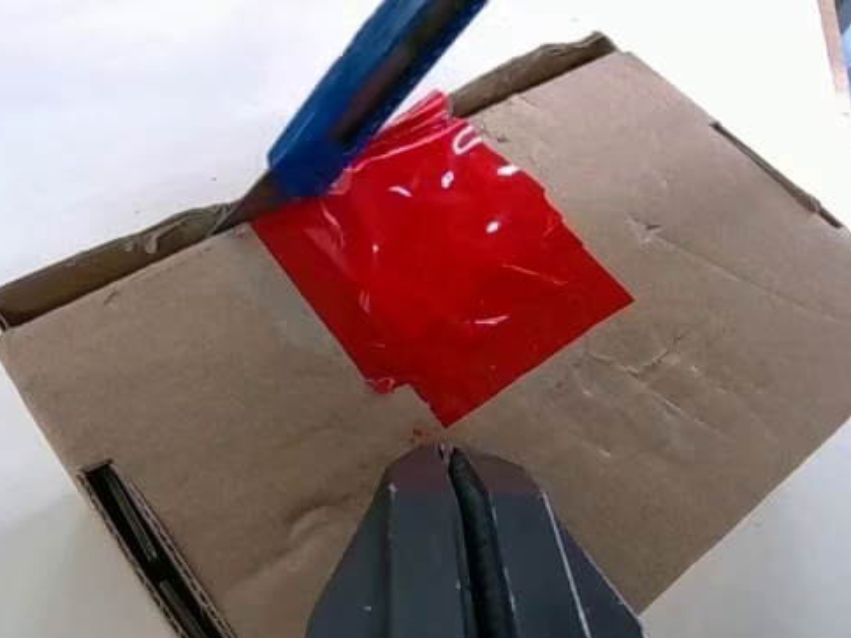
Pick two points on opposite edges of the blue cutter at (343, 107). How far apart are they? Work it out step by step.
Physical span ≈ 1.2 cm
Edges: (317, 85), (373, 133)
Span in the image = √((373 - 317)² + (133 - 85)²) = 74 px
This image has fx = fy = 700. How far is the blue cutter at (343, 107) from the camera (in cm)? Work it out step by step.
Distance from the camera = focal length · physical span / span in the image = 700 · 1.2 / 74 = 11.4 cm
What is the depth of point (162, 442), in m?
0.099
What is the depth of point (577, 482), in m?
0.106
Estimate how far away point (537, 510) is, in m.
0.085
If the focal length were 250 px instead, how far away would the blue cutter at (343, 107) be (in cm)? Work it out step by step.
Distance from the camera = focal length · physical span / span in the image = 250 · 1.2 / 74 = 4.1 cm
